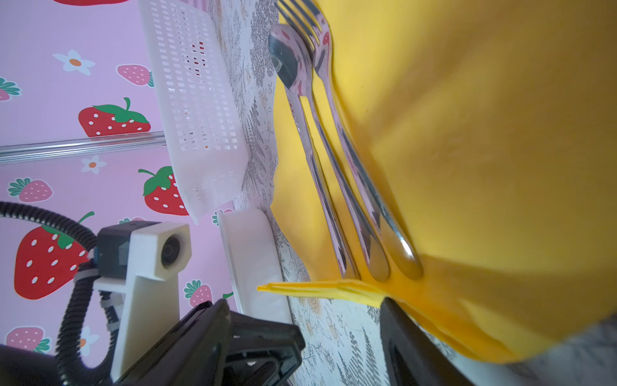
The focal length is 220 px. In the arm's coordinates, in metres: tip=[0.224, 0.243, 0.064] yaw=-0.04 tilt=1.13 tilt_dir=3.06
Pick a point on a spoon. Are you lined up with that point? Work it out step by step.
Spoon: at (289, 64)
Where the gripper would land if it went straight down: (386, 273)
Error right in the picture ~ -0.089 m
Error up in the picture ~ 0.095 m
Picture right, in the arm's axes = (cos(yaw), sin(yaw)) = (cos(-0.04), sin(-0.04)) = (0.999, -0.040)
Picture up, in the arm's axes = (-sin(yaw), cos(yaw)) = (0.040, 0.999)
Move = error right * picture right + error up * picture up = -0.089 * (0.999, -0.040) + 0.095 * (0.040, 0.999) = (-0.085, 0.098) m
New position = tip + move = (0.224, 0.243) + (-0.085, 0.098) = (0.139, 0.341) m
Length of the move = sqrt((-0.085)**2 + 0.098**2) = 0.130 m
Lined up (within 0.02 m)? 0.130 >= 0.02, so no
